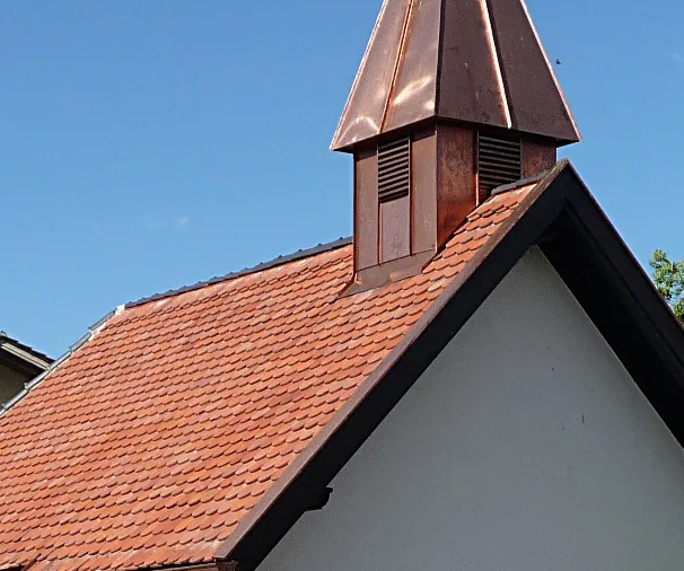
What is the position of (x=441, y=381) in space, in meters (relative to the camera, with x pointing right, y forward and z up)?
(0.89, 14.68, -0.86)

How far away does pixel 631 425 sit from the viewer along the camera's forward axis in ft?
53.3

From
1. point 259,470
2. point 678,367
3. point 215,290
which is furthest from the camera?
point 215,290

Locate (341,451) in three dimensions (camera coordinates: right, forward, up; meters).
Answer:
(-0.01, 13.26, -1.34)

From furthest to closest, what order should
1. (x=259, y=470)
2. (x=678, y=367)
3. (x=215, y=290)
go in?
(x=215, y=290), (x=678, y=367), (x=259, y=470)

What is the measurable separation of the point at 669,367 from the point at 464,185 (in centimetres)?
267

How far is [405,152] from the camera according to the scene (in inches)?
647

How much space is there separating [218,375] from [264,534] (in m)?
4.10

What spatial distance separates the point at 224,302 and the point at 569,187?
16.1 feet

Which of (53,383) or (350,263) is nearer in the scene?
(350,263)

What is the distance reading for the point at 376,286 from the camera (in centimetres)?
1613

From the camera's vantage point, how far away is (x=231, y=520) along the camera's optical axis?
12873 mm

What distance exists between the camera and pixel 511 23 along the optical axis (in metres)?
17.2

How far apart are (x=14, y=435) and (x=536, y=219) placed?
7.43 metres

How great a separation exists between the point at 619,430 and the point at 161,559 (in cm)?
526

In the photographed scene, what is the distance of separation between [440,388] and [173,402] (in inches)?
127

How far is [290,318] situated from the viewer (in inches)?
657

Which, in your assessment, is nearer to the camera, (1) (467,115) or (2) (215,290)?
(1) (467,115)

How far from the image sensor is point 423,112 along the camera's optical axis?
52.8ft

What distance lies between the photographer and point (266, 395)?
15.1 meters

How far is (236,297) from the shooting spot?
18.4 meters

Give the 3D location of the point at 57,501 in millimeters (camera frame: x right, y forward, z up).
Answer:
(-2798, 16101, -2122)
